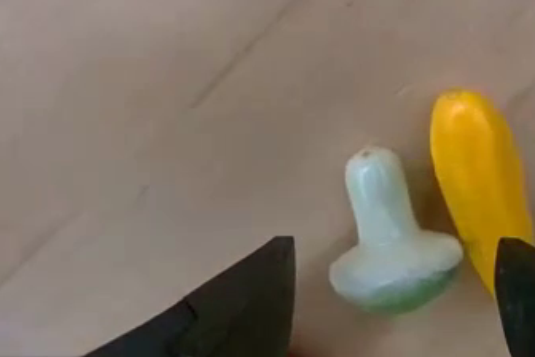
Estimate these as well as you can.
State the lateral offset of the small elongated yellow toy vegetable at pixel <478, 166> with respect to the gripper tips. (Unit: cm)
right: 2.0
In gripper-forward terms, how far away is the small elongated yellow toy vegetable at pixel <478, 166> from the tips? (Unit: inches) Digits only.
0.2
